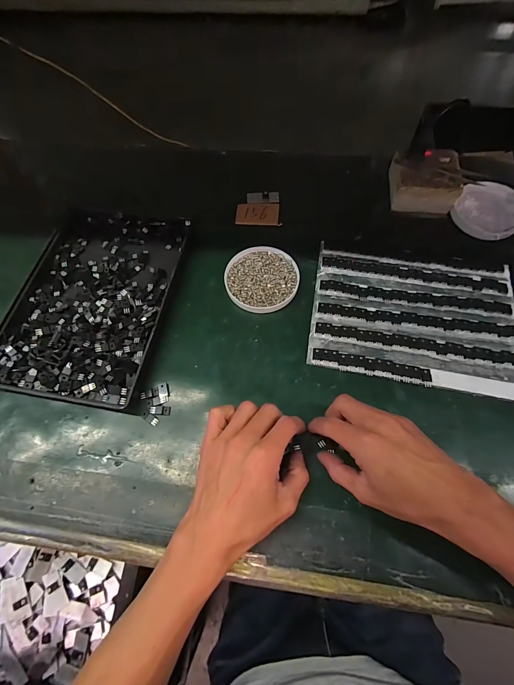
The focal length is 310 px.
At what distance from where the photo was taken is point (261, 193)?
0.493 metres

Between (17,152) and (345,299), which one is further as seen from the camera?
(17,152)

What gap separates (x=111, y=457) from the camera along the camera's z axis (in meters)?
0.334

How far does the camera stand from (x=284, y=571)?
283mm

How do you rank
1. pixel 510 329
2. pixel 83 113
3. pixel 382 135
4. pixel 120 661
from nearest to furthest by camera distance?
1. pixel 120 661
2. pixel 510 329
3. pixel 83 113
4. pixel 382 135

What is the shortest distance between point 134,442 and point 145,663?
180 millimetres

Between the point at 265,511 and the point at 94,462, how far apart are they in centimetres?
19.9

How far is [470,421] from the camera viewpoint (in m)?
0.334

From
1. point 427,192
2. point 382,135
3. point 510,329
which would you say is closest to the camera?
point 510,329

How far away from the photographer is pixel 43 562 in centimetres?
45.4

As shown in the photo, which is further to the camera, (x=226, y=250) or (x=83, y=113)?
(x=83, y=113)

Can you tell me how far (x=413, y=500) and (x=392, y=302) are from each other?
0.233m

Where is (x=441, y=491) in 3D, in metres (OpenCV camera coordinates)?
(0.144, 0.117, 0.238)

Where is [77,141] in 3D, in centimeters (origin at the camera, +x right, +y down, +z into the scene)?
(-35.1, -39.4, 59.8)

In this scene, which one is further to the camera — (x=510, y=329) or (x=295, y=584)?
(x=510, y=329)

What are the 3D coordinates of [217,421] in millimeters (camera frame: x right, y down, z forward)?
(-38, 77, 296)

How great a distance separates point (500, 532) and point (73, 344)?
1.461 feet

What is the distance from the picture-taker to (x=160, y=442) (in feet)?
1.116

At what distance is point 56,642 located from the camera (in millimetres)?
433

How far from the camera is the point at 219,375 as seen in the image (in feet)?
1.205

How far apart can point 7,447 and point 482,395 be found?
0.535m

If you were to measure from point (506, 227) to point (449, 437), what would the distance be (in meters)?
0.323

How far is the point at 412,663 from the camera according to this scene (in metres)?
0.356
